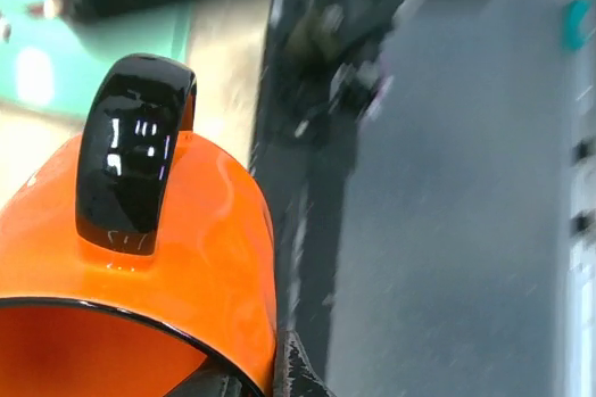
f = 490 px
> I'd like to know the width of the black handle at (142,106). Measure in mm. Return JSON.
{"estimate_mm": 17}
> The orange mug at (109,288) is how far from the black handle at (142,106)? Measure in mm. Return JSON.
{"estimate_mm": 36}
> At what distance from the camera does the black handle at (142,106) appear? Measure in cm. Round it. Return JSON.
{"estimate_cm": 9}
